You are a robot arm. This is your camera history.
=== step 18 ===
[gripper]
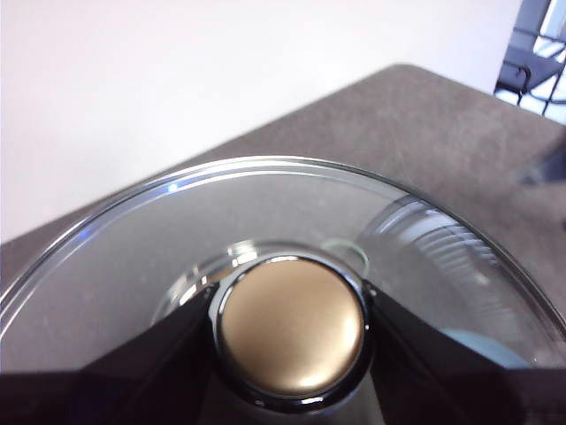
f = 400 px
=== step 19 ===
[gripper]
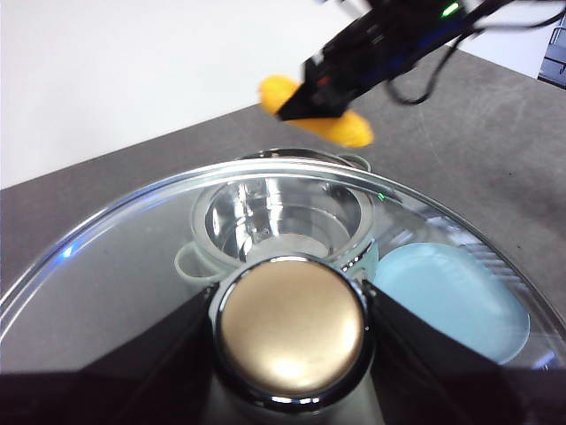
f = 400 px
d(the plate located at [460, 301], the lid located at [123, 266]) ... 6.1 inches
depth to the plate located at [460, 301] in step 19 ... 7.4 inches
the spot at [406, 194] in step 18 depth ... 7.8 inches
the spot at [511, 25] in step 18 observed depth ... 56.2 inches
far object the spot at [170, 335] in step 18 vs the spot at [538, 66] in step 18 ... The spot at [538, 66] in step 18
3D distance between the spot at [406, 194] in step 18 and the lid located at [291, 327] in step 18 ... 4.8 inches
